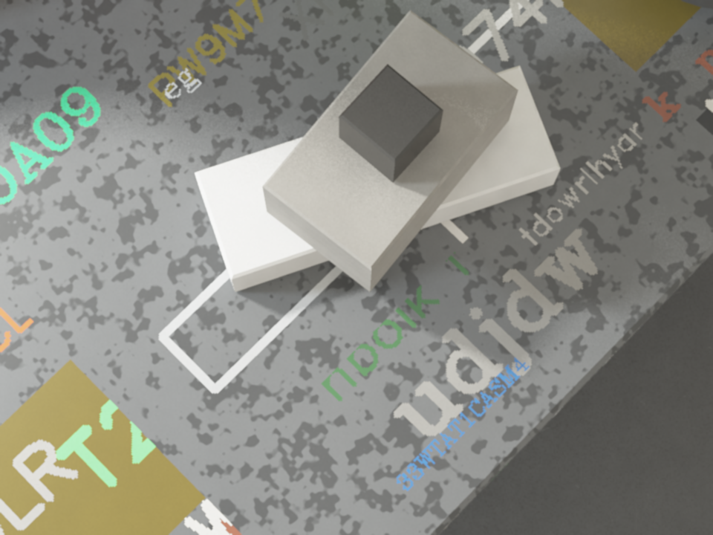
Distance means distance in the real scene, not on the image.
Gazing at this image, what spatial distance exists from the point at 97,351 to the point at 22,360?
2.7 centimetres

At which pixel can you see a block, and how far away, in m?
(359,195), 0.531 m

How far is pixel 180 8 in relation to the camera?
0.61 metres

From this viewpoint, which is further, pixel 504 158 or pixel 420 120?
pixel 504 158

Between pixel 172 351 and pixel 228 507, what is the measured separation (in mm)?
59

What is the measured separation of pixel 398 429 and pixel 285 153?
10.5 centimetres

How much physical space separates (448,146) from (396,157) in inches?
1.24

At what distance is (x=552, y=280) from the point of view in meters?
0.58

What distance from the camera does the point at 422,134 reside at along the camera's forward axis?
51.4cm

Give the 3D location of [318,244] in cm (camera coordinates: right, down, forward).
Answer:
(-1.3, -0.8, 54.9)

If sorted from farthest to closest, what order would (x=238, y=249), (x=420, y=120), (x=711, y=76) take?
(x=711, y=76), (x=238, y=249), (x=420, y=120)

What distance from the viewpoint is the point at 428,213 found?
554 millimetres

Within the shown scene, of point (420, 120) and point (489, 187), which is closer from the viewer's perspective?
point (420, 120)

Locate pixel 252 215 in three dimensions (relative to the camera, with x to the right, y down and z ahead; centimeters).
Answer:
(-3.6, -1.8, 56.4)

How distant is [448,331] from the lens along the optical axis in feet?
1.90

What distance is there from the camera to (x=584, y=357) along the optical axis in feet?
1.89

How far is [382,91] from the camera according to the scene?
51.5 centimetres

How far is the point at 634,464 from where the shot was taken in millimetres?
1448
